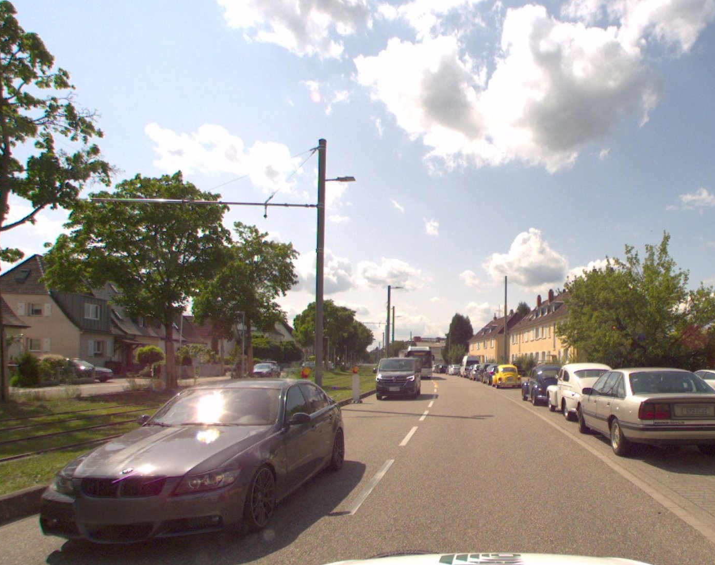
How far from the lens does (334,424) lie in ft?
23.3

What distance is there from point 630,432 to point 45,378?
106 ft

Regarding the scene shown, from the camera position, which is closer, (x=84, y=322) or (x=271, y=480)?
(x=271, y=480)

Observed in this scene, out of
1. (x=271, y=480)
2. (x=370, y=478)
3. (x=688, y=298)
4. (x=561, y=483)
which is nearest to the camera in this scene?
(x=271, y=480)

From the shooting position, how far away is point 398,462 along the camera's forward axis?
769cm

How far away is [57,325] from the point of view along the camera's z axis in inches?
1724

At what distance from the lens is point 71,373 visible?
33155 mm

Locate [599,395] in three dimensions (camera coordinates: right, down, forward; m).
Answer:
(4.75, 2.13, 8.90)

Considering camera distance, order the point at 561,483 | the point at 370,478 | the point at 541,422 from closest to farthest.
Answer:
1. the point at 561,483
2. the point at 370,478
3. the point at 541,422

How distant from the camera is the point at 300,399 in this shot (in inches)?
259

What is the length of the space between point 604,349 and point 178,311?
1014 inches

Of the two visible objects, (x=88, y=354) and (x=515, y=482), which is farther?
(x=88, y=354)

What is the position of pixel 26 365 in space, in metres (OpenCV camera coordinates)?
(-16.54, 4.54, 30.24)

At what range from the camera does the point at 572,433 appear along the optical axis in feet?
32.1

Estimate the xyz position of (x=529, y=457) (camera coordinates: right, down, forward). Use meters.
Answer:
(2.78, 2.77, 7.46)

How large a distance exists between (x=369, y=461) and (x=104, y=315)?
145 feet

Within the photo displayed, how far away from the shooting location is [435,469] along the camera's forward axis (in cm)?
695

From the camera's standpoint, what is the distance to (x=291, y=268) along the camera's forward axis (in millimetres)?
37473

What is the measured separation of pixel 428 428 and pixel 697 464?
667cm

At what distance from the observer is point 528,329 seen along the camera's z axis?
200 feet

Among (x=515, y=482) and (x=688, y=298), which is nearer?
(x=515, y=482)

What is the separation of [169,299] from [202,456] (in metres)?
24.2

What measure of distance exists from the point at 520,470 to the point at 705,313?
28639 mm
